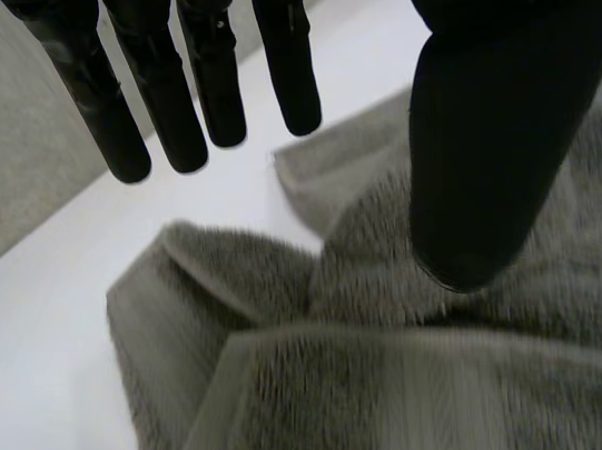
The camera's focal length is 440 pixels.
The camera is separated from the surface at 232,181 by 0.40 metres.
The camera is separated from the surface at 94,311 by 0.33 metres.
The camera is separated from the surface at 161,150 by 0.55 metres.
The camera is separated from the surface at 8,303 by 0.40 metres.
